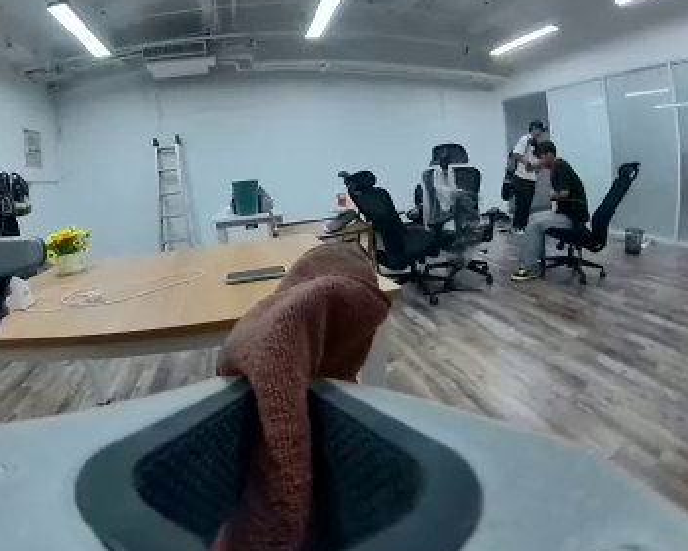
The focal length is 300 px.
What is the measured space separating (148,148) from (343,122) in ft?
10.01

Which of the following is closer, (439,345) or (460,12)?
(439,345)

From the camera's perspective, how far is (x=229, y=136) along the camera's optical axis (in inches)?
150.45

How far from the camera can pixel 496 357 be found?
5.241 feet

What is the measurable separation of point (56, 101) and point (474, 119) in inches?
286.23

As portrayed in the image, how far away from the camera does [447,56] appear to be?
13.602ft

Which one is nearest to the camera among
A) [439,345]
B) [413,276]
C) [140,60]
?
[439,345]

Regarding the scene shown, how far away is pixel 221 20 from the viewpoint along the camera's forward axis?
2883 mm

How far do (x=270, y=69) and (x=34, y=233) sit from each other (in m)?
4.17

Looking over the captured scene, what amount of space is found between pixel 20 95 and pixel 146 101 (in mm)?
1820

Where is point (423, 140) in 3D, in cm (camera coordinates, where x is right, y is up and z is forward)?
(143.3, 225.6, 479.3)

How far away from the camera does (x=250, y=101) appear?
3775 millimetres

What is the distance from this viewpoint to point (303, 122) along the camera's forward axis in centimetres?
411.3

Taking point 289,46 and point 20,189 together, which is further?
point 289,46

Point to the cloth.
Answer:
(287,412)

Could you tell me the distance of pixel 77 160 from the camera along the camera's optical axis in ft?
10.21

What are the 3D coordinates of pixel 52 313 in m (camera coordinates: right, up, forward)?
(-0.672, -0.119, 0.498)

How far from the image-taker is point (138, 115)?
3276 millimetres
